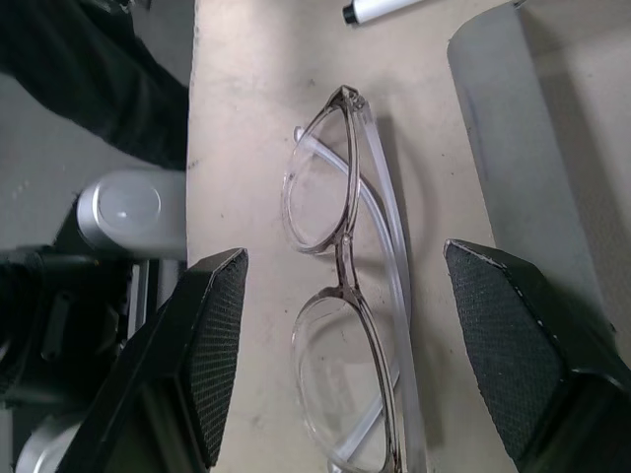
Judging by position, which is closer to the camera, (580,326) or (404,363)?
(580,326)

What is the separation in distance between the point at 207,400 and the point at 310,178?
0.333 ft

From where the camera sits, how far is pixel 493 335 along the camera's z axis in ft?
0.254

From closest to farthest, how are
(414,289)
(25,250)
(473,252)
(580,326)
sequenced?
(580,326)
(473,252)
(414,289)
(25,250)

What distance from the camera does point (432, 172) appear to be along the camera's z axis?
0.130 m

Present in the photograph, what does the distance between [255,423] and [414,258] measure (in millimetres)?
79

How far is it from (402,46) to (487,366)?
0.402 ft

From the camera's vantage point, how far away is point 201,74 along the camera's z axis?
0.658 ft

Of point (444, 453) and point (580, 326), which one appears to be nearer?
point (580, 326)

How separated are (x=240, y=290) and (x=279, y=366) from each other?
0.053m

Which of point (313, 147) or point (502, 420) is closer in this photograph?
point (502, 420)

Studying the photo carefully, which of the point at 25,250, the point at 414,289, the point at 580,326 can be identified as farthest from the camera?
the point at 25,250

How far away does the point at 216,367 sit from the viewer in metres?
0.072

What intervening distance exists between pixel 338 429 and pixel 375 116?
0.110 m

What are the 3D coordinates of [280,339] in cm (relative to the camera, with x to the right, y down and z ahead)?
(-1.0, 3.7, 14.0)

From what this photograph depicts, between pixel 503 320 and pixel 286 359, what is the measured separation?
0.083m

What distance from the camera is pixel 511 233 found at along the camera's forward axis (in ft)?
0.295

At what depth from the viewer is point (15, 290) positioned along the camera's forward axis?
0.310 m

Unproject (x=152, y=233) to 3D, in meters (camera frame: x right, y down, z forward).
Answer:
(-0.154, -0.003, 0.386)

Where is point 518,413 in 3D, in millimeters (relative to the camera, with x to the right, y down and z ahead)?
(38, 32, 68)

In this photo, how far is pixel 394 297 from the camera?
0.394 feet

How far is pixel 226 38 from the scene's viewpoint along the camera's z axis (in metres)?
0.200

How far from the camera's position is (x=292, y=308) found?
0.461ft
